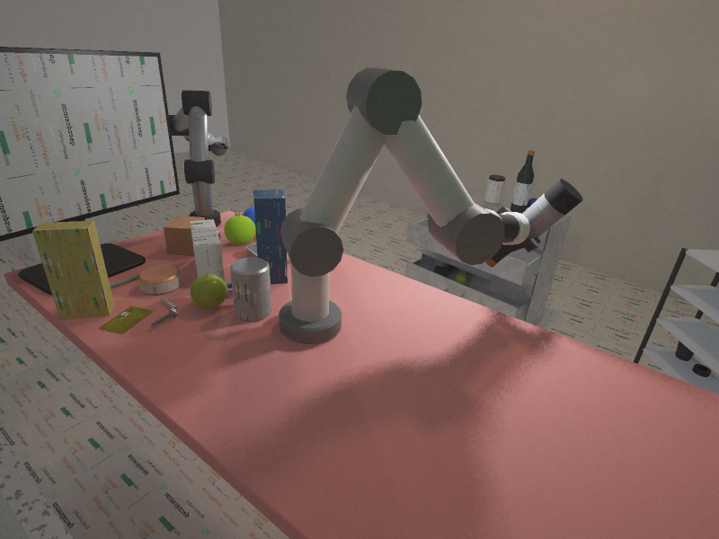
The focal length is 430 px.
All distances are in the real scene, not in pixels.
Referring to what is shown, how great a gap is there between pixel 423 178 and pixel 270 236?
39.3 cm

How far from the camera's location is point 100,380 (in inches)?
72.34

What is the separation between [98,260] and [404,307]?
2.003 ft

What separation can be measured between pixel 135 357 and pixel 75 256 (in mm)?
221

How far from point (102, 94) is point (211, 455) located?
812mm

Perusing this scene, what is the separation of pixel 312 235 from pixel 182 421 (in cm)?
33.9

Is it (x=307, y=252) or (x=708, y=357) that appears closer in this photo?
(x=307, y=252)

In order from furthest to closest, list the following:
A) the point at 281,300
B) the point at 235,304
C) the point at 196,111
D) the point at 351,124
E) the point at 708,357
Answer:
the point at 708,357, the point at 196,111, the point at 281,300, the point at 235,304, the point at 351,124

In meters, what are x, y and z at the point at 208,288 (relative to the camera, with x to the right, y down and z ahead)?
(-0.300, 0.038, 0.848)

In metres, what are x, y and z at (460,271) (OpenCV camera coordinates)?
(0.606, 0.013, 2.559)

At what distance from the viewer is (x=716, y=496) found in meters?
0.554

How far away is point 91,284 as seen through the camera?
31.72 inches

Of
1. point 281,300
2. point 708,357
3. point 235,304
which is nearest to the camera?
point 235,304

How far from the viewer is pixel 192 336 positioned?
797 mm

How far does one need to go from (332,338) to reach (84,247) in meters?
0.479

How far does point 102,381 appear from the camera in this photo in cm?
183.3

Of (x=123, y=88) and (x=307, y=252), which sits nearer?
(x=307, y=252)

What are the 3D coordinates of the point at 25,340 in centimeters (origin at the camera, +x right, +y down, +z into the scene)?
(-160.1, 34.3, 204.8)

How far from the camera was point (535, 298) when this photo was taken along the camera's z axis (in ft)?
7.254

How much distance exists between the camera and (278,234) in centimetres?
93.8

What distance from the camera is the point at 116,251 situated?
1079 mm

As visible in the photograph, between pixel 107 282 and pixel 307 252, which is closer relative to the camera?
pixel 307 252

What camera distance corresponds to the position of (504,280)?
7.356 ft
